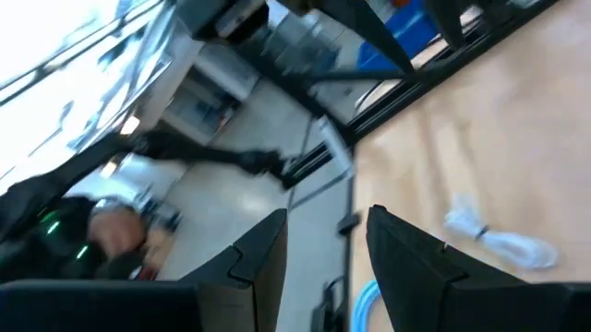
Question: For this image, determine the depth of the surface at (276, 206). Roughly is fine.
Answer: 298 centimeters

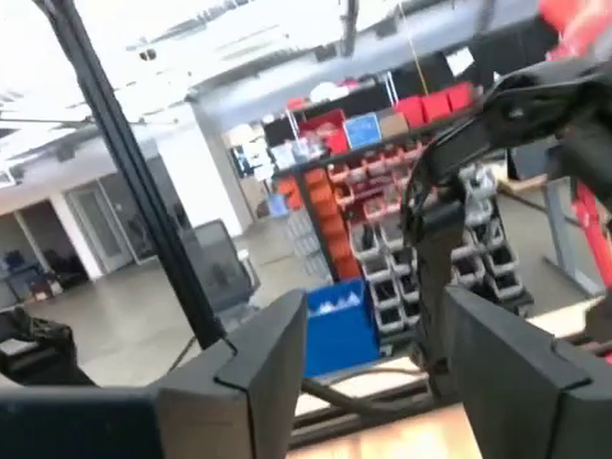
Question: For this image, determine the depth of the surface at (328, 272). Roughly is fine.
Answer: 301 centimeters

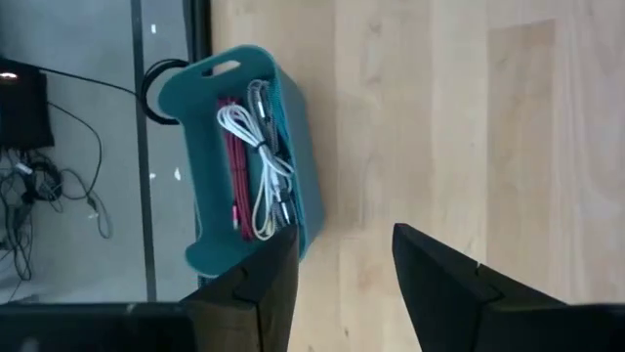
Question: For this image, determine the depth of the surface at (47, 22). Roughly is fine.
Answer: 182 centimeters

